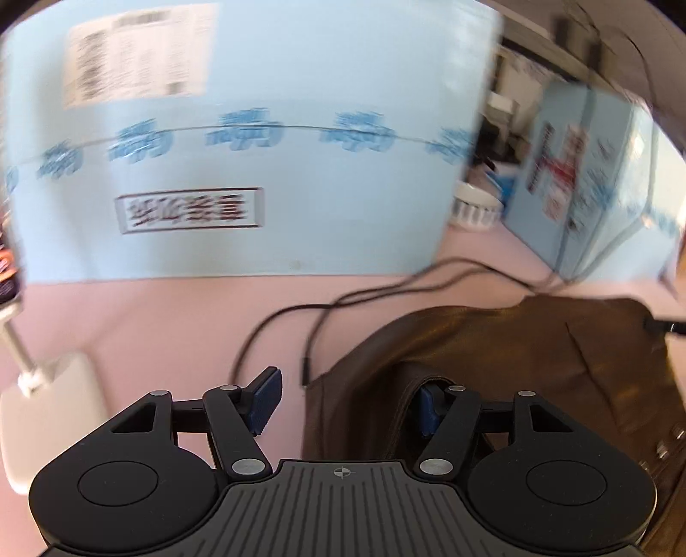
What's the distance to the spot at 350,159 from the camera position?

~0.232 metres

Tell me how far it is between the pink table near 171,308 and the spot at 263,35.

~0.219 metres

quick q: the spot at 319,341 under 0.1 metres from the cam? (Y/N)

N

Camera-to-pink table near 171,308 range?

~0.234 metres

